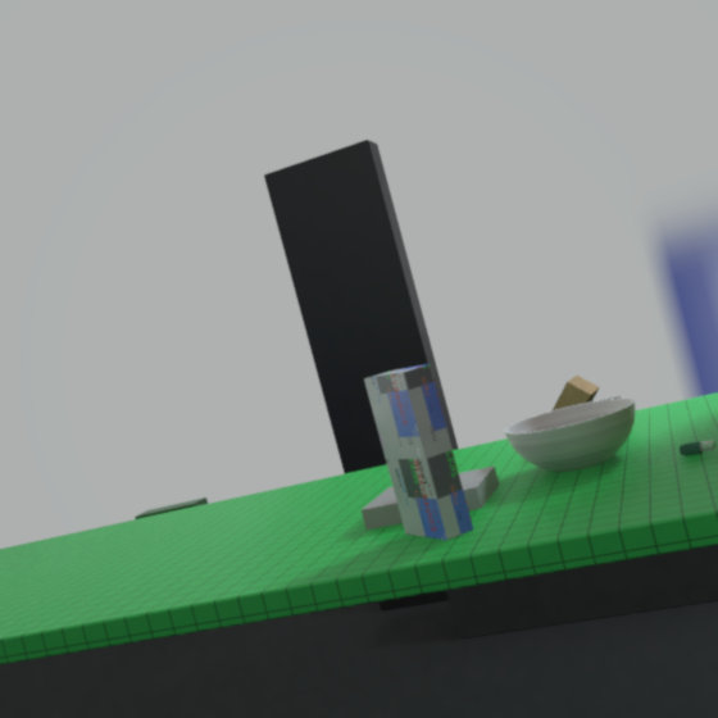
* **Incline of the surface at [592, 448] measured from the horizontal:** 54°
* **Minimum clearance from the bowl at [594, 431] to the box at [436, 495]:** 6 inches
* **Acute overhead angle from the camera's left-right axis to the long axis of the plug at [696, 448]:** 32°
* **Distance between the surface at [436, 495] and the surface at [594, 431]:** 10 inches
